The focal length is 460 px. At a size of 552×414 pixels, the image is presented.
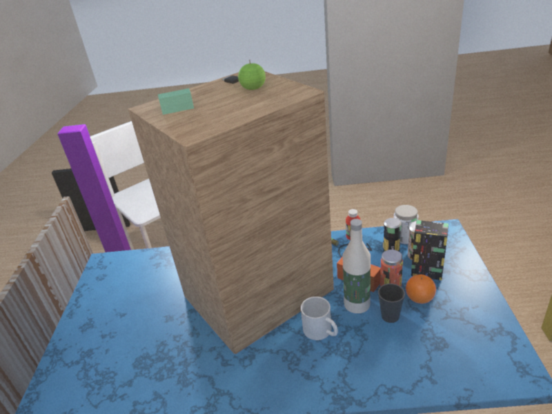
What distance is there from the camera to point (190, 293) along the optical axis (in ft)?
4.603

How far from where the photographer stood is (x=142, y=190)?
280.8cm

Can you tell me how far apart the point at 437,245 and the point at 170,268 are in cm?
87.8

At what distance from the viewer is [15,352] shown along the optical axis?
48.06 inches

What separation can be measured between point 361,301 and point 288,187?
1.399ft

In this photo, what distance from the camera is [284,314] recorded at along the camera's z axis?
133.7cm

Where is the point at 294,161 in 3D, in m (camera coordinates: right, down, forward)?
(0.046, -0.110, 1.115)

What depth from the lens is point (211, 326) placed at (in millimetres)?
1354

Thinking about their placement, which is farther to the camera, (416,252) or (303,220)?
(416,252)

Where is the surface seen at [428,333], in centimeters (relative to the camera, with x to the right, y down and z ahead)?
(41.4, 34.5, 126.5)

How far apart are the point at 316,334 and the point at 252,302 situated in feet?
0.665

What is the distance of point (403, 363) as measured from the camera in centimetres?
119.5

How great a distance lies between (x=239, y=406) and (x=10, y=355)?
606 mm

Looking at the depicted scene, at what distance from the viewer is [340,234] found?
165.8 centimetres

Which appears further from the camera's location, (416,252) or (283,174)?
(416,252)

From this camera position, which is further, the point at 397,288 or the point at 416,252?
the point at 416,252

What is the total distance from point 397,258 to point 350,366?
0.338 m

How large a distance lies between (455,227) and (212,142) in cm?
103.5

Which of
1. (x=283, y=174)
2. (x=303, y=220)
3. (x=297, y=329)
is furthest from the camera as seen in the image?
(x=297, y=329)

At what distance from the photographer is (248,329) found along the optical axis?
1.265m

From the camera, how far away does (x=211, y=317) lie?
1313 millimetres

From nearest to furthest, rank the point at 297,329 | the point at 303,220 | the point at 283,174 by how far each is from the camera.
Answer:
1. the point at 283,174
2. the point at 303,220
3. the point at 297,329

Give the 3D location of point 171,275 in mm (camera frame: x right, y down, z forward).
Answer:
(-354, 232, 1573)
